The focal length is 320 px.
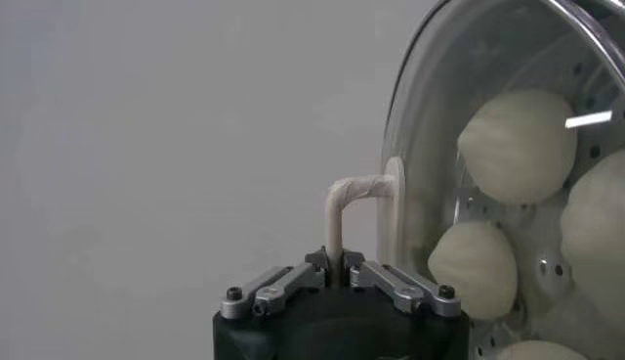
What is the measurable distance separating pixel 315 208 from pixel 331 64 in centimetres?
24.6

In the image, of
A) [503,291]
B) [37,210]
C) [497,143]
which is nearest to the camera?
[497,143]

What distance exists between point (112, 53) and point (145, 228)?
28.6 cm

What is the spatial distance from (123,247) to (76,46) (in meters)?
0.32

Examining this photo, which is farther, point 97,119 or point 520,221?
point 97,119

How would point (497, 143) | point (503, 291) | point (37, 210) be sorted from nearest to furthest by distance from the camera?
1. point (497, 143)
2. point (503, 291)
3. point (37, 210)

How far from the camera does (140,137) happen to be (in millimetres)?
507

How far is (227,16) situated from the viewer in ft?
1.75

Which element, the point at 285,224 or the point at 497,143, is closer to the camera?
the point at 497,143

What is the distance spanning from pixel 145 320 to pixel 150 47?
433 millimetres

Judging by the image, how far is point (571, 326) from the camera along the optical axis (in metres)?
0.19

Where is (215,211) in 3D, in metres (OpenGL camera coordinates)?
(-0.159, -0.049, -0.516)

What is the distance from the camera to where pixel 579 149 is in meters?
0.21

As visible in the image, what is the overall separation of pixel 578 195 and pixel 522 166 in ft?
0.21

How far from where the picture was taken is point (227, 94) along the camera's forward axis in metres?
0.53

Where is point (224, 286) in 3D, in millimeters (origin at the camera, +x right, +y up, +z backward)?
(-142, -165, -507)

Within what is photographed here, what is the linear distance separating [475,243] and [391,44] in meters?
0.42

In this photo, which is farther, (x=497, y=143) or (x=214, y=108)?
(x=214, y=108)

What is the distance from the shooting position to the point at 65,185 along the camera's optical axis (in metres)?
0.49

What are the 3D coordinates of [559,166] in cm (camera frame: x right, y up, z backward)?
(14.4, 0.8, -18.6)

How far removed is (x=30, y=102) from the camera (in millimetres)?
488

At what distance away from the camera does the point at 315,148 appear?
538mm

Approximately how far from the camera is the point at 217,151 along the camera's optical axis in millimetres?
523
